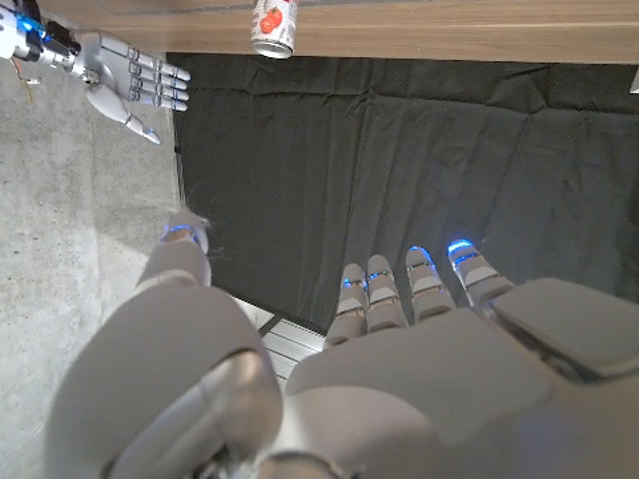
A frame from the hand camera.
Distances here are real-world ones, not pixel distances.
The estimated distance from point 538,214 to point 236,190 is 96.8 cm.
The z-distance from the camera to point 236,190 is 116.2 cm.
The actual distance between point 76,177 and point 406,65 is close to 103.8 cm.
